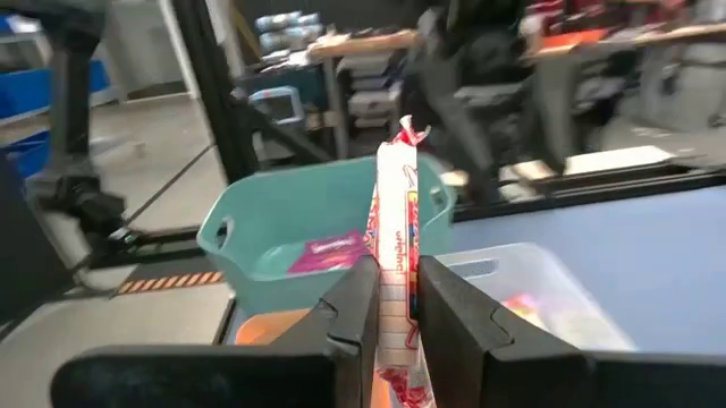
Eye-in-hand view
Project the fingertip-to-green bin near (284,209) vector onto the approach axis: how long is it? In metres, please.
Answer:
0.392 m.
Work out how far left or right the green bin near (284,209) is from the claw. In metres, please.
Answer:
0.127 m to the left.
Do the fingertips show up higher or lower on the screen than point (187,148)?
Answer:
Lower.
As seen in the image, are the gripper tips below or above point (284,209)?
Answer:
Below.
